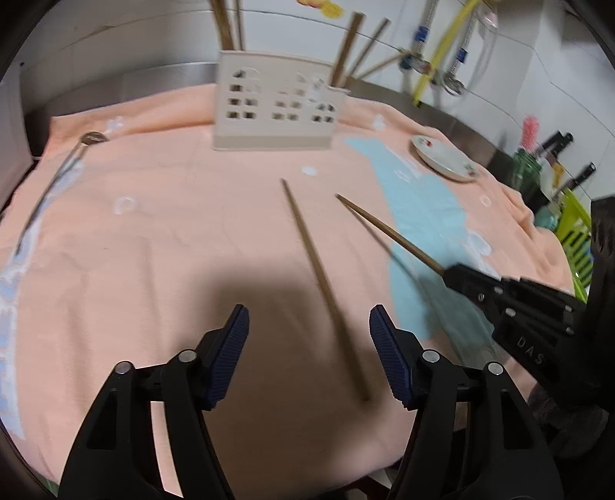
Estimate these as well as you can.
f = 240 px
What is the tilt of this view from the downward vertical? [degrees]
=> 43
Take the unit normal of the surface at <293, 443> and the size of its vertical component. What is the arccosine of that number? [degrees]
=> 0
